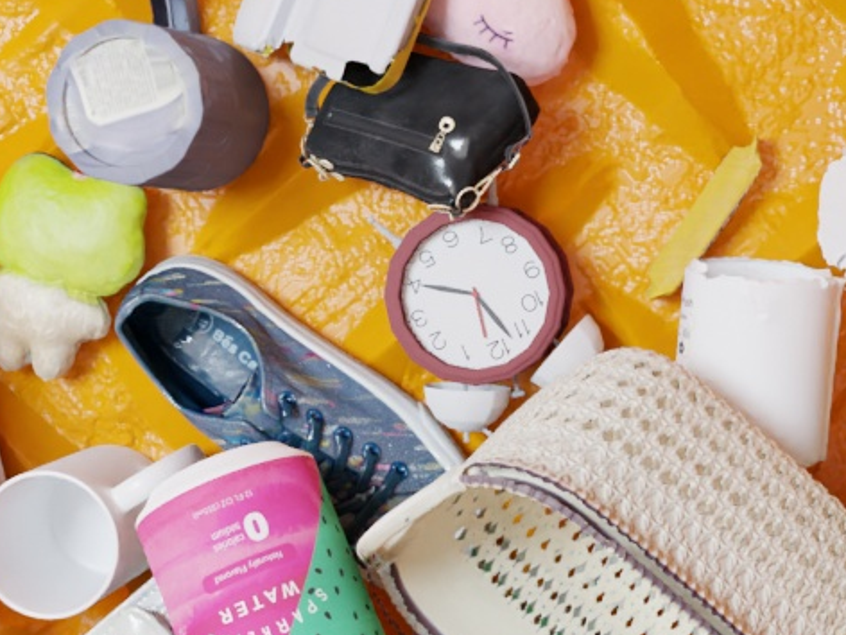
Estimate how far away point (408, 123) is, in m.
0.79
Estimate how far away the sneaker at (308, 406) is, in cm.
83.6
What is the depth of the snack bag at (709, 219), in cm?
83.0
